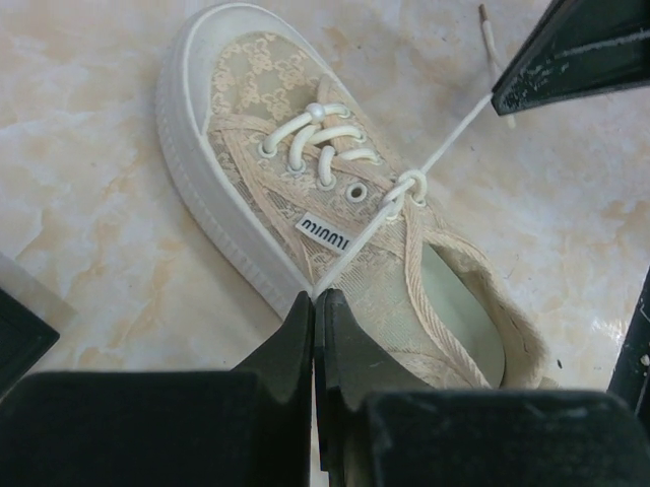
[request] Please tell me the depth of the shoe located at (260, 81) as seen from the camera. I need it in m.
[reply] It's about 0.213 m away.
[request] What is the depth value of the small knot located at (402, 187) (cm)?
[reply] Close to 18.5 cm.
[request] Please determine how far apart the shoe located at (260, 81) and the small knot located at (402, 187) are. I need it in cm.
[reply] About 8.9 cm, straight-line.
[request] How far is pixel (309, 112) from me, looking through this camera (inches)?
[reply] Depth: 8.1 in.
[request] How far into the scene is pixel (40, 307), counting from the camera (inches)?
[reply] About 7.7 in.
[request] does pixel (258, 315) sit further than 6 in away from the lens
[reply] Yes.
